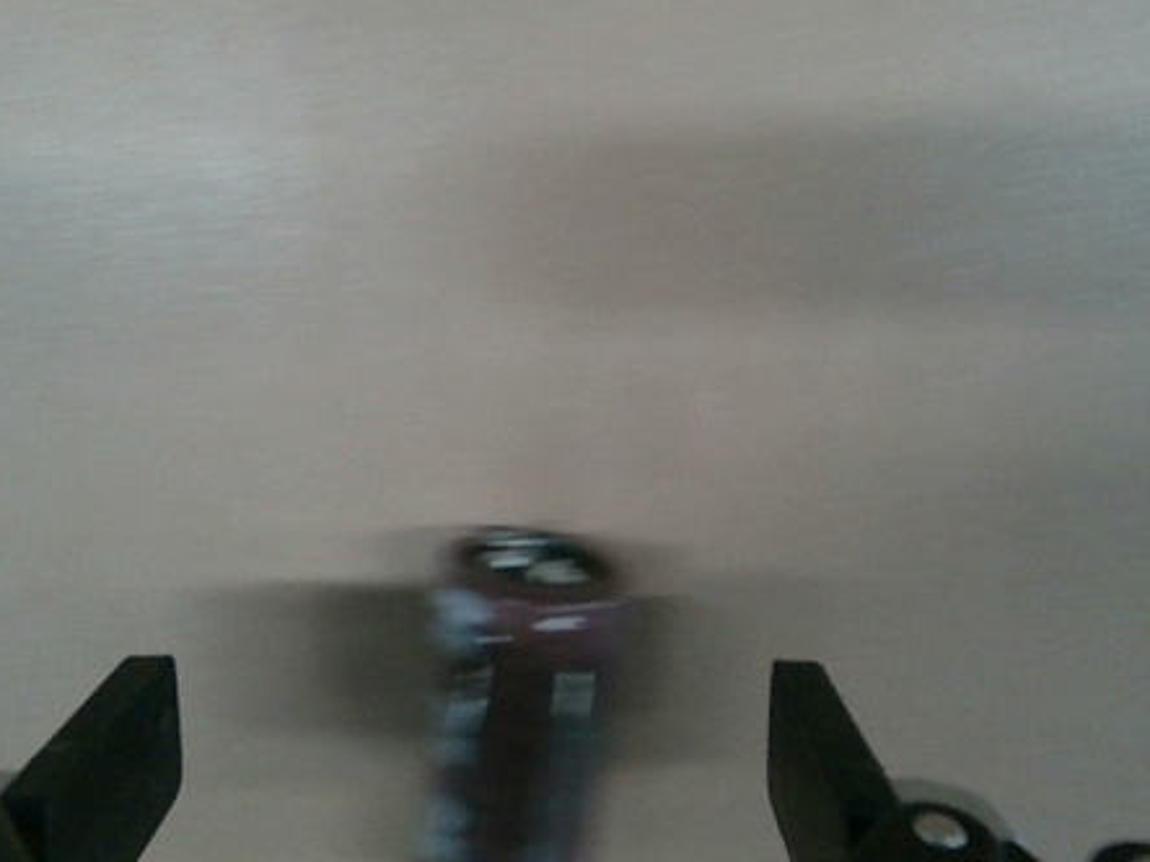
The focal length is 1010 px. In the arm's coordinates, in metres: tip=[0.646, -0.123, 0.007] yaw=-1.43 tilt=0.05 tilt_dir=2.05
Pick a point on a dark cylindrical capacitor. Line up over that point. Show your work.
Dark cylindrical capacitor: at (524, 607)
Where the gripper would land: (473, 714)
Offset right in the picture ≈ 0.009 m
Offset up in the picture ≈ 0.024 m
Picture right, in the arm's axes = (cos(yaw), sin(yaw)) = (cos(-1.43), sin(-1.43)) = (0.140, -0.990)
Picture up, in the arm's axes = (-sin(yaw), cos(yaw)) = (0.990, 0.140)
Move = offset right × picture right + offset up × picture up = 0.009 × (0.140, -0.990) + 0.024 × (0.990, 0.140) = (0.025, -0.006) m
Target = tip + move = (0.646, -0.123) + (0.025, -0.006) = (0.671, -0.129) m
Distance to move = √(0.025² + (-0.006)²) = 0.026 m
Already lined up (within 0.02 m)? 0.026 ≥ 0.02, so no
